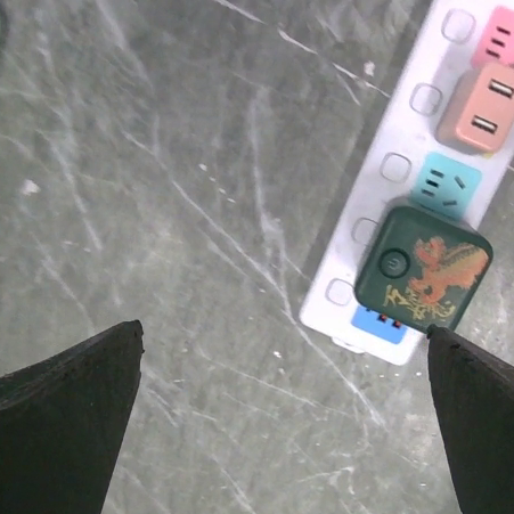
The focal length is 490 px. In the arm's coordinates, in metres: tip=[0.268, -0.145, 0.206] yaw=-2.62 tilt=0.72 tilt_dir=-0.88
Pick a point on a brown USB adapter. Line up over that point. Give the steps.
Brown USB adapter: at (490, 91)
Where the gripper would land: (334, 258)
Error right in the picture ≈ 0.078 m
Error up in the picture ≈ 0.090 m
Picture right, in the arm's axes = (cos(yaw), sin(yaw)) = (cos(-2.62), sin(-2.62)) = (-0.867, -0.498)
Picture up, in the arm's axes = (-sin(yaw), cos(yaw)) = (0.498, -0.867)
Move = error right × picture right + error up × picture up = 0.078 × (-0.867, -0.498) + 0.090 × (0.498, -0.867) = (-0.023, -0.117) m
Target = tip + move = (0.268, -0.145) + (-0.023, -0.117) = (0.245, -0.262) m
Distance to move = √((-0.023)² + (-0.117)²) = 0.119 m
Lined up already (within 0.02 m)? 0.119 ≥ 0.02, so no
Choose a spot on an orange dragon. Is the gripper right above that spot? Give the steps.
Orange dragon: at (454, 267)
Where the gripper would land: (334, 258)
Error right in the picture ≈ 0.065 m
Error up in the picture ≈ 0.005 m
Picture right, in the arm's axes = (cos(yaw), sin(yaw)) = (cos(-2.62), sin(-2.62)) = (-0.867, -0.498)
Picture up, in the arm's axes = (-sin(yaw), cos(yaw)) = (0.498, -0.867)
Move = error right × picture right + error up × picture up = 0.065 × (-0.867, -0.498) + 0.005 × (0.498, -0.867) = (-0.054, -0.037) m
Target = tip + move = (0.268, -0.145) + (-0.054, -0.037) = (0.214, -0.182) m
Distance to move = √((-0.054)² + (-0.037)²) = 0.065 m
Lined up (within 0.02 m)? 0.065 ≥ 0.02, so no
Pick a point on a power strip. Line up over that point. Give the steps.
Power strip: at (459, 42)
Where the gripper would land: (334, 258)
Error right in the picture ≈ 0.069 m
Error up in the picture ≈ 0.124 m
Picture right, in the arm's axes = (cos(yaw), sin(yaw)) = (cos(-2.62), sin(-2.62)) = (-0.867, -0.498)
Picture up, in the arm's axes = (-sin(yaw), cos(yaw)) = (0.498, -0.867)
Move = error right × picture right + error up × picture up = 0.069 × (-0.867, -0.498) + 0.124 × (0.498, -0.867) = (0.002, -0.142) m
Target = tip + move = (0.268, -0.145) + (0.002, -0.142) = (0.270, -0.287) m
Distance to move = √(0.002² + (-0.142)²) = 0.142 m
Lined up already (within 0.02 m)? 0.142 ≥ 0.02, so no
